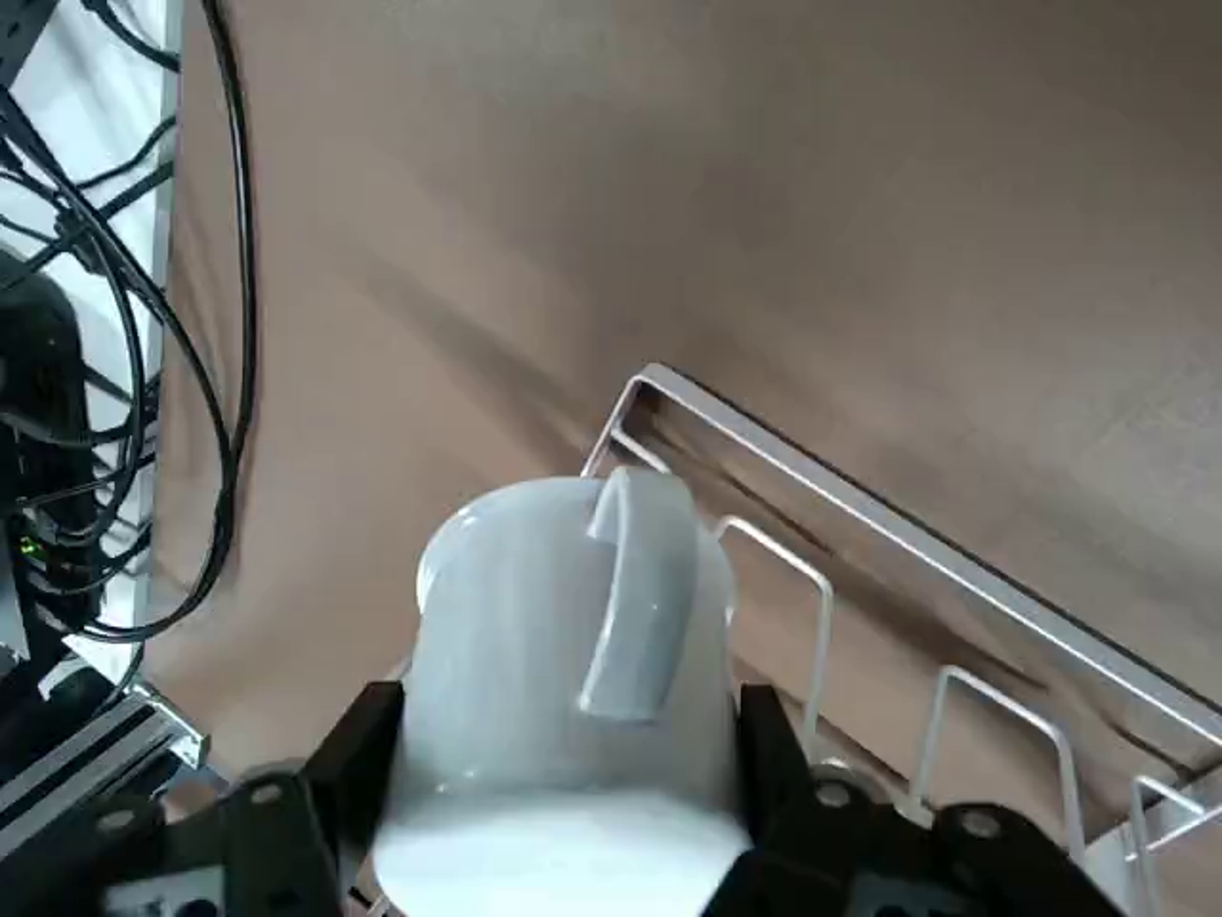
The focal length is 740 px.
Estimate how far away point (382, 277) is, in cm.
28.7
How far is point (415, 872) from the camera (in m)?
0.118
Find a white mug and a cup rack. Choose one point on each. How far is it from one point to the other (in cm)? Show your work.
White mug: pixel (566, 774), depth ≈ 11.0 cm
Cup rack: pixel (1121, 849), depth ≈ 24.9 cm
Difference in the image plane ≈ 19.8 cm
Depth difference = 24.9 - 11.0 = 13.9 cm
Total distance = sqrt(difference in the image plane^2 + depth difference^2) = sqrt(19.8^2 + 13.9^2) = 24.2 cm
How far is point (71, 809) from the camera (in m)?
0.480
